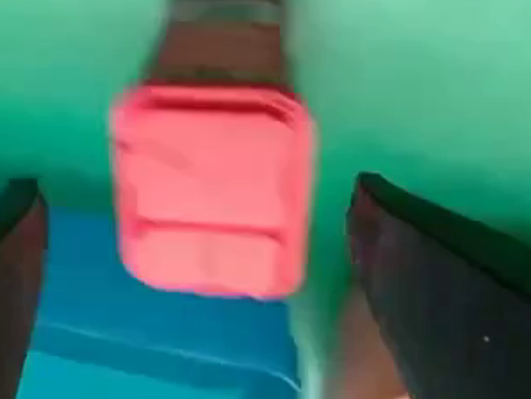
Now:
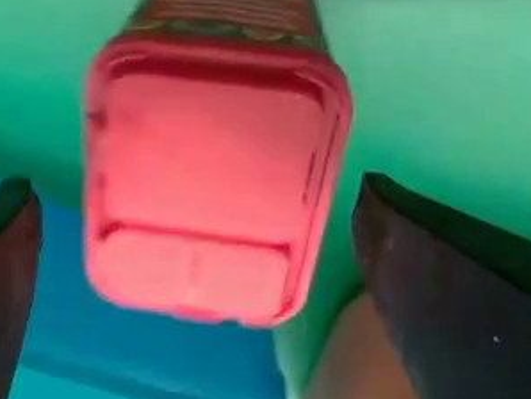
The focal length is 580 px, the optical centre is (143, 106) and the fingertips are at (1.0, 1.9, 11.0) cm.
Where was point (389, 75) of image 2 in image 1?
[386, 69]
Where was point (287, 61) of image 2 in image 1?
[261, 94]
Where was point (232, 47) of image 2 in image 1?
[220, 86]
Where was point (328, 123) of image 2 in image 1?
[295, 139]
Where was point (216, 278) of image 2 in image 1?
[227, 262]
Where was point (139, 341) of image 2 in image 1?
[171, 318]
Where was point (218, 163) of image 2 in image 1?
[220, 166]
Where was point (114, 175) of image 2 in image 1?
[140, 186]
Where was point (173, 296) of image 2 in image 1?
[195, 278]
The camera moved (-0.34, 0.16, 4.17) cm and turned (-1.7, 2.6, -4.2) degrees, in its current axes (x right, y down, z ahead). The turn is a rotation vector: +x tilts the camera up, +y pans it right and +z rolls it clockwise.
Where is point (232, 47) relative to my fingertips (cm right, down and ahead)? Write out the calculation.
Match in image 1: (220, 86)
Lens distortion: small
With the camera's turn undone = (220, 86) rotated by (1.7, -2.6, 4.2) degrees = (195, 74)
Parallax in x = 195 − 232 = -37 px
Pixels from centre = 195 − 143 = 52 px
Depth = (focal length × move right − pixels from centre × move ahead) ÷ parallax = (580 × (-0.34) − 52 × 4.17) ÷ (-37) = (-197.2 − 216.84) ÷ (-37) = -414.04 ÷ (-37) = 11.2 cm
Right of the camera = (x − centre x) × depth ÷ focal length = (232 − 143) × 11.2 ÷ 580 = 1.7 cm
Down from the camera = (y − centre y) × depth ÷ focal length = (47 − 106) × 11.2 ÷ 580 = -1.1 cm
From the fingertips = (right, down, depth) − fingertips = (1.7, -1.1, 11.2) − (1.0, 1.9, 11.0) = (0.7, -3.0, 0.2) cm
Between the fingers? no
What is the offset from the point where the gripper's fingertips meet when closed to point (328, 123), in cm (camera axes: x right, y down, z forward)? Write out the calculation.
Match in image 1: (295, 139)
Lens distortion: small
With the camera's turn undone = (295, 139) rotated by (1.7, -2.6, 4.2) degrees = (265, 131)
Parallax in x = 265 − 328 = -63 px
Pixels from centre = 265 − 143 = 122 px
Depth = (focal length × move right − pixels from centre × move ahead) ÷ parallax = (580 × (-0.34) − 122 × 4.17) ÷ (-63) = (-197.2 − 508.74) ÷ (-63) = -705.94 ÷ (-63) = 11.2 cm
Right of the camera = (x − centre x) × depth ÷ focal length = (328 − 143) × 11.2 ÷ 580 = 3.6 cm
Down from the camera = (y − centre y) × depth ÷ focal length = (123 − 106) × 11.2 ÷ 580 = 0.3 cm
From the fingertips = (right, down, depth) − fingertips = (3.6, 0.3, 11.2) − (1.0, 1.9, 11.0) = (2.6, -1.6, 0.2) cm
Between the fingers? maybe
